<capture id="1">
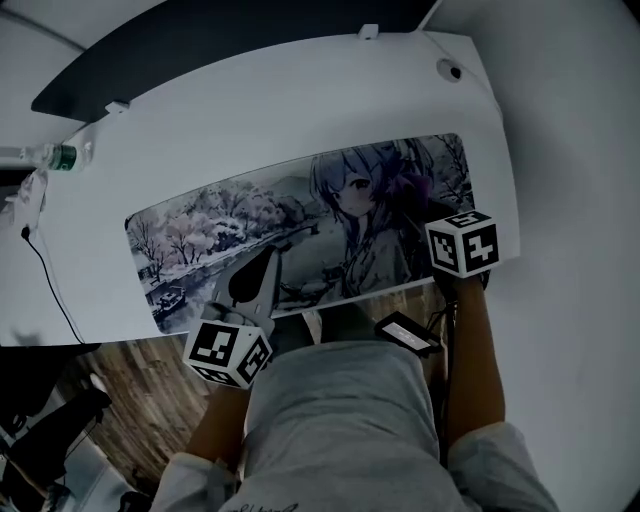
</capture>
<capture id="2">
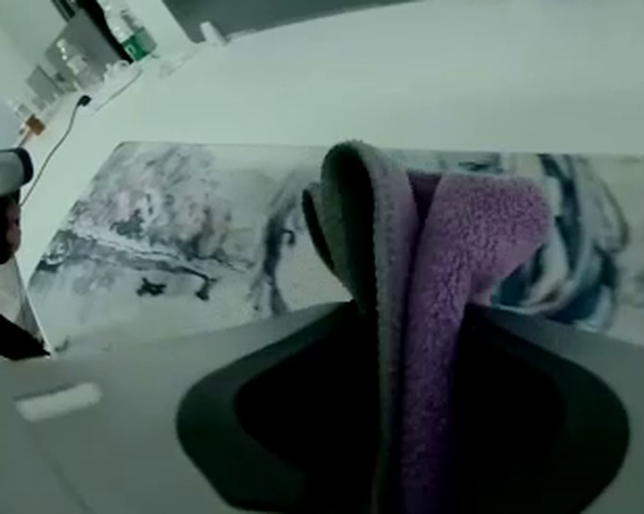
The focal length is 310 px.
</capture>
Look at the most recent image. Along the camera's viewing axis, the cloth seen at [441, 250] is 8.6 cm out.
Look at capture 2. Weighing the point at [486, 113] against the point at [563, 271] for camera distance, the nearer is the point at [563, 271].
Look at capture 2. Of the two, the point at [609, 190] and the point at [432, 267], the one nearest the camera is the point at [432, 267].
